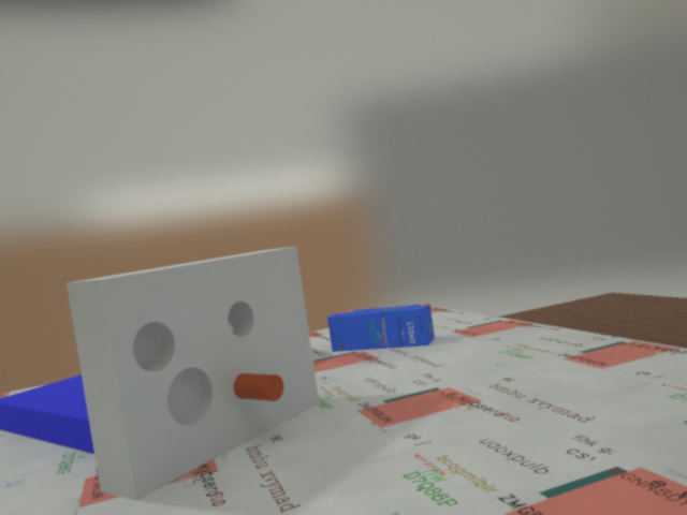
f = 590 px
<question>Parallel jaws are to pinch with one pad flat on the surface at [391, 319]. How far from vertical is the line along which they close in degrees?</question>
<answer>90°.</answer>
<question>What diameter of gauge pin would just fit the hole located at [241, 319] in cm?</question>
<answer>2.4 cm.</answer>
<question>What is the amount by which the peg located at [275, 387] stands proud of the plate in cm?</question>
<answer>2.9 cm.</answer>
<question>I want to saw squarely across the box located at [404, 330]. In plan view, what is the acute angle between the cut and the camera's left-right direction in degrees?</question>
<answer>70°.</answer>
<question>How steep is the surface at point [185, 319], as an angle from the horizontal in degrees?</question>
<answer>90°.</answer>
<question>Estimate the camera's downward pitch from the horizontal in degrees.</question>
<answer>3°.</answer>
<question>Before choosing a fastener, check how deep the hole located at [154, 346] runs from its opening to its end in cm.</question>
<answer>1.3 cm.</answer>
